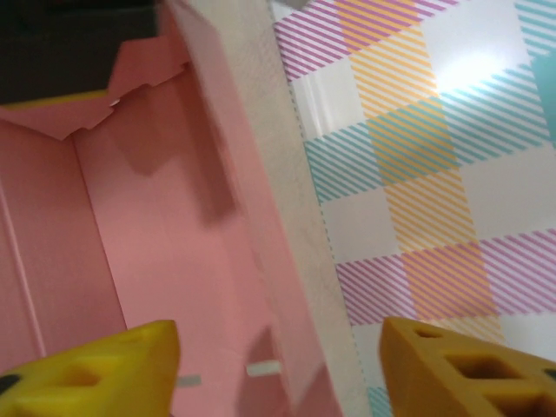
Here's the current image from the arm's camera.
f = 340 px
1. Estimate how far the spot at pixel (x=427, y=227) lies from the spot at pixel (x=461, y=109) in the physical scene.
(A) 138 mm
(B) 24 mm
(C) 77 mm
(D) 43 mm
(A)
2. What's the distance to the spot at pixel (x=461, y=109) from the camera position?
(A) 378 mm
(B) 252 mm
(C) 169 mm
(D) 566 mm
(A)
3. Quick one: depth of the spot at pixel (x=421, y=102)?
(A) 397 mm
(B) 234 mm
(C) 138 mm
(A)
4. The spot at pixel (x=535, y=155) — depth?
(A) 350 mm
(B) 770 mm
(A)
